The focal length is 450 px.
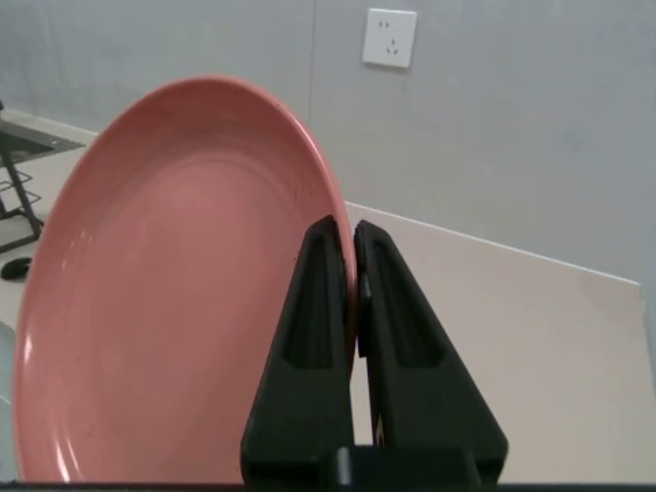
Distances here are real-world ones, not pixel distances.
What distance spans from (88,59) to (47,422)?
119.4 cm

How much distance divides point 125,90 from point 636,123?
3.537ft

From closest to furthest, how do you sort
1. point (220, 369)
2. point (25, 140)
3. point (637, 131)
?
point (220, 369) < point (637, 131) < point (25, 140)

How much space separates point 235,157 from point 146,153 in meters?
0.043

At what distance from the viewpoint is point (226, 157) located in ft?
0.538

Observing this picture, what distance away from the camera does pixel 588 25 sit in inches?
24.37

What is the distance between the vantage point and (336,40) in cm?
78.7

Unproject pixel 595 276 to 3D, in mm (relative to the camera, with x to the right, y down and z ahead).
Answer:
(417, 48, 702)

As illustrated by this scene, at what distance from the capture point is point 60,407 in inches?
6.84

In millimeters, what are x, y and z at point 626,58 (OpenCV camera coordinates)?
(411, -259, 616)

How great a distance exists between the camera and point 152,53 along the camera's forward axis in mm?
1001

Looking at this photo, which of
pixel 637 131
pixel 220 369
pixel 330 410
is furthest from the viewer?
pixel 637 131

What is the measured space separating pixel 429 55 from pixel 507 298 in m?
0.409

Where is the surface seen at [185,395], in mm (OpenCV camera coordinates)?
(-51, 54, 157)

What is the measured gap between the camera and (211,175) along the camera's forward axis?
16.7cm

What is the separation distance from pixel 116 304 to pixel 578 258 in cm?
77.6

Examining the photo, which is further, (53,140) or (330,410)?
(53,140)

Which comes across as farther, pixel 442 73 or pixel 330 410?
pixel 442 73

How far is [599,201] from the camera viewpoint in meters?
0.712

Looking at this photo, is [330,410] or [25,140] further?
[25,140]

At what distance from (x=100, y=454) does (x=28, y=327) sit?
0.209ft

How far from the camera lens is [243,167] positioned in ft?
0.522

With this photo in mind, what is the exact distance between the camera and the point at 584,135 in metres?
0.681
